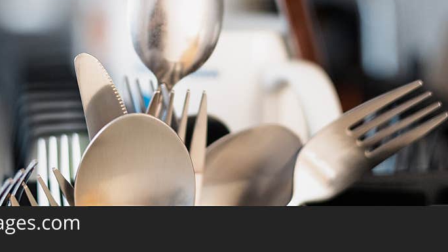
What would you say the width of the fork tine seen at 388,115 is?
0.4 cm.
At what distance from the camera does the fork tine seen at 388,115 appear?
42.0 cm.
